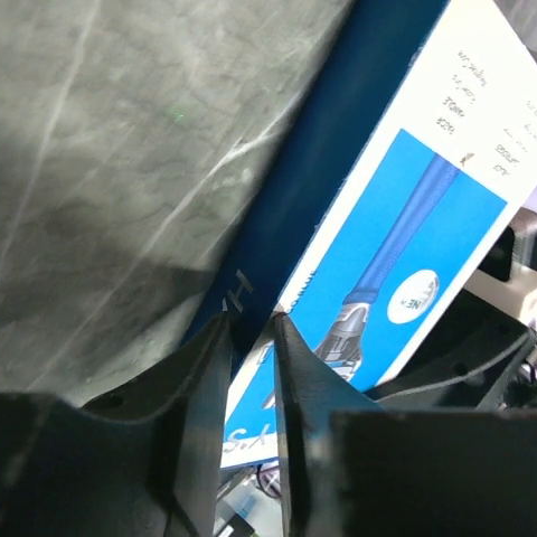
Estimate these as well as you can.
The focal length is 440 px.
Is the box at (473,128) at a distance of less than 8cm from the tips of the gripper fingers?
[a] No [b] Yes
a
